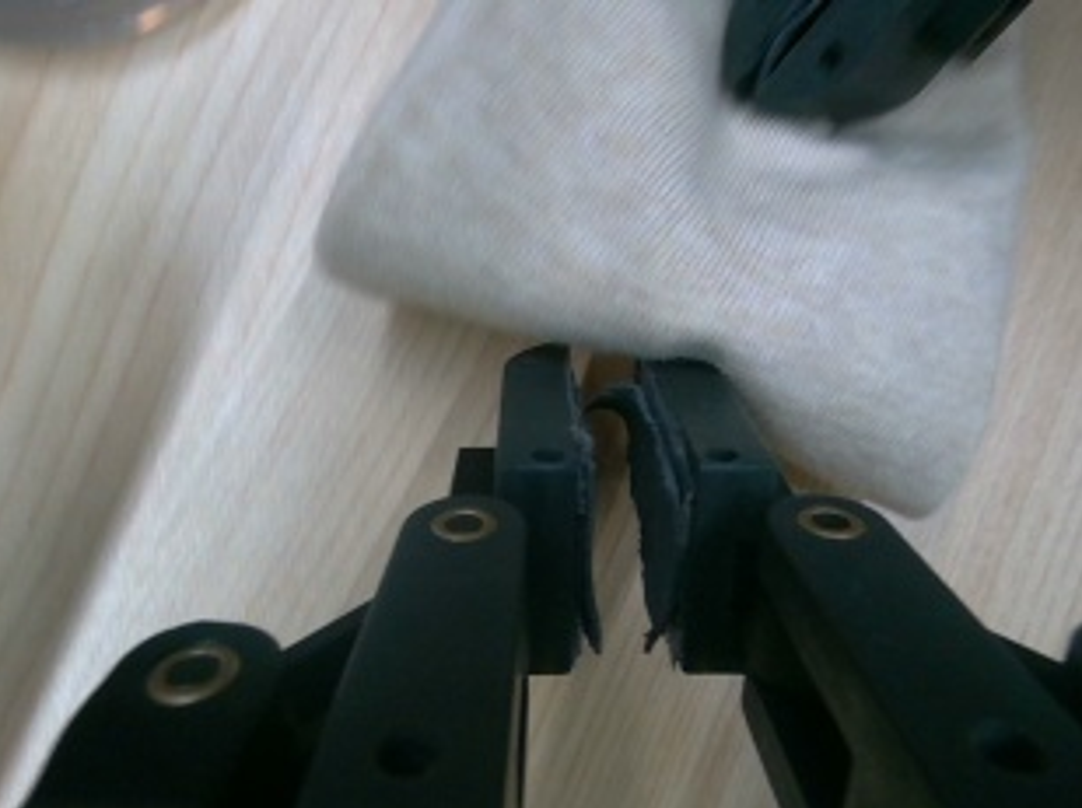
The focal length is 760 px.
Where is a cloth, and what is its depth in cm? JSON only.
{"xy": [572, 201], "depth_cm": 7.6}
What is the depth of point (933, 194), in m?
0.08
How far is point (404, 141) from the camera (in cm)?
7.6
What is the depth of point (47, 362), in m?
0.11
